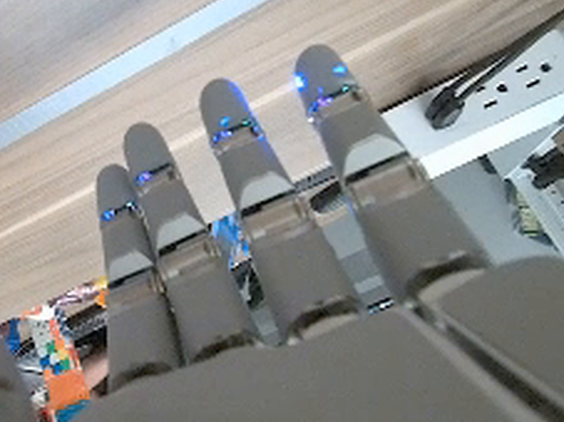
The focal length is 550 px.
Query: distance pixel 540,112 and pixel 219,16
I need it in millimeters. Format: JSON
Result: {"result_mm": 313}
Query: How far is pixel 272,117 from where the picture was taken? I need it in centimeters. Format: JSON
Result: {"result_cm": 39.8}
